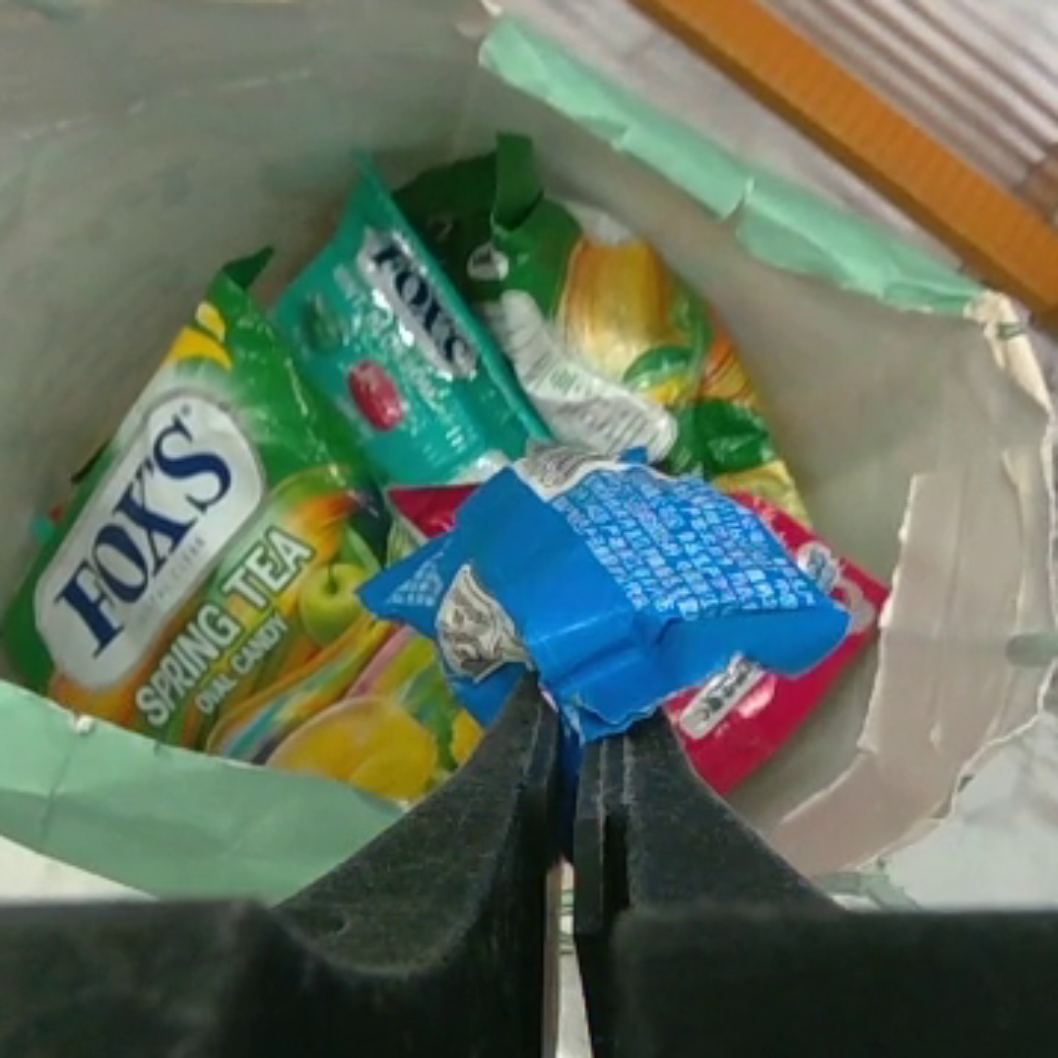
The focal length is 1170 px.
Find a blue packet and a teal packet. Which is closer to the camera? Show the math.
Blue packet: at (604, 574), depth: about 13.4 cm
Teal packet: at (385, 338), depth: about 28.7 cm
Comparison: 13.4 < 28.7
Closer: blue packet
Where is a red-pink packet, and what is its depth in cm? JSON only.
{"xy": [734, 719], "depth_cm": 26.1}
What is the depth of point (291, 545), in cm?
26.6
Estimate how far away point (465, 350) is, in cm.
29.1
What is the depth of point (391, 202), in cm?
28.9
